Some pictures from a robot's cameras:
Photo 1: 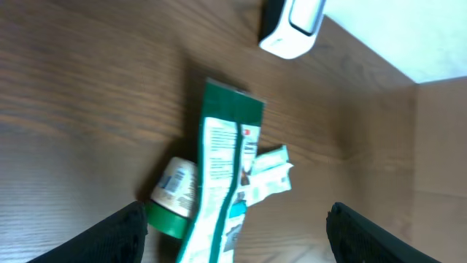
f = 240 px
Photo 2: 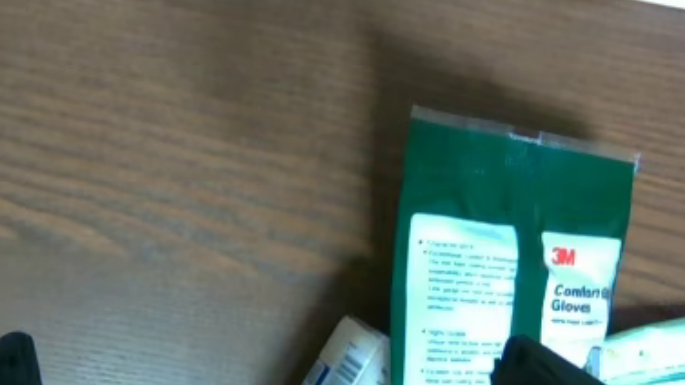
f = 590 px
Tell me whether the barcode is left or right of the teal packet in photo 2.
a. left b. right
a. left
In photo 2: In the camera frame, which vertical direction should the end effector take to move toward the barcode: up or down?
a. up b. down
b. down
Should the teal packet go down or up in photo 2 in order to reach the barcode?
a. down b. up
a. down
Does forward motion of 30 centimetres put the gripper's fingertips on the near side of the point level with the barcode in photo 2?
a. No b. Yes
a. No
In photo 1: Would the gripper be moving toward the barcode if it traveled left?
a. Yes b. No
a. Yes
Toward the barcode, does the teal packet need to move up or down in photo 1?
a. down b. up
a. down
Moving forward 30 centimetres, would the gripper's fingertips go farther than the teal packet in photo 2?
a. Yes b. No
a. Yes
